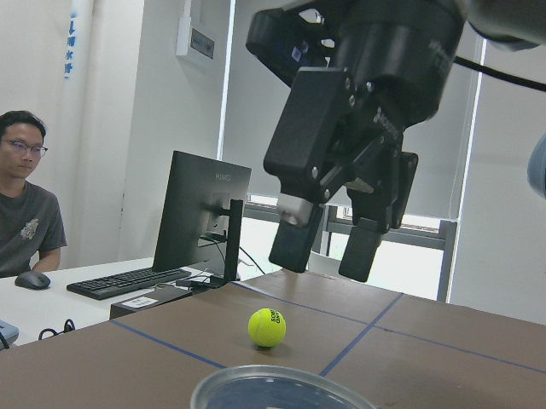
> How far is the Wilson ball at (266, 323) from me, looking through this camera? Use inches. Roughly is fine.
27 in
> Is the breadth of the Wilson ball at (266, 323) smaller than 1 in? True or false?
false
